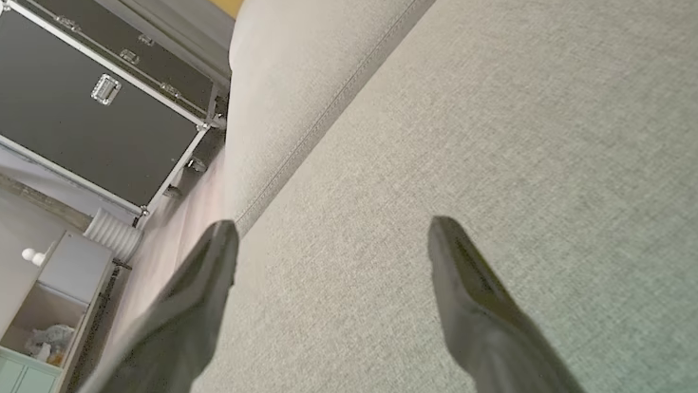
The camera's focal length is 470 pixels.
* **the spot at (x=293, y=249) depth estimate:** 0.33 meters
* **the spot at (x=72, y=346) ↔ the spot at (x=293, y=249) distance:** 2.60 meters
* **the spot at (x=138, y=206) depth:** 2.82 meters
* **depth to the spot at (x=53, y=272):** 2.61 meters
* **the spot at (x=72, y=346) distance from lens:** 2.38 meters
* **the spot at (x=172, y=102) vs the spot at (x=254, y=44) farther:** the spot at (x=172, y=102)
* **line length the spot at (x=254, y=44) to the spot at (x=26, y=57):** 1.84 meters
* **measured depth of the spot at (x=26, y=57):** 2.31 meters
